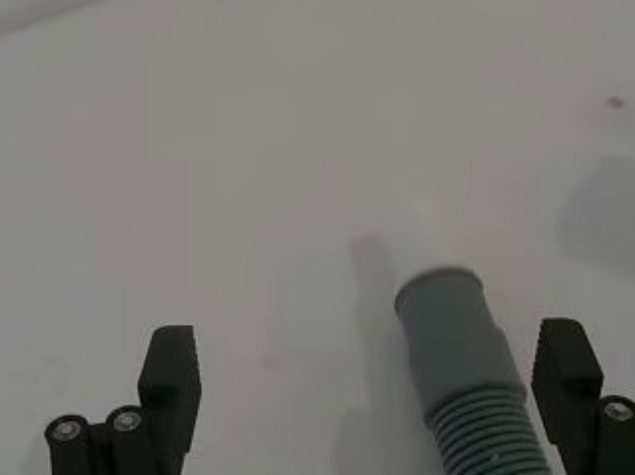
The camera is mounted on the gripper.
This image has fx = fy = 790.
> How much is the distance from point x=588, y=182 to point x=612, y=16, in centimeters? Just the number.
8.8
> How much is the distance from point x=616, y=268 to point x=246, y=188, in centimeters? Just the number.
12.0
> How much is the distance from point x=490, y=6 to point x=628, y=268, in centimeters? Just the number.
12.6
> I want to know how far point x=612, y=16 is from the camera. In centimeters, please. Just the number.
30.3
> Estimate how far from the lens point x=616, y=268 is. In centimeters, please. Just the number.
23.4
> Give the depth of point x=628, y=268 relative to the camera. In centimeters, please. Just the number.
23.4
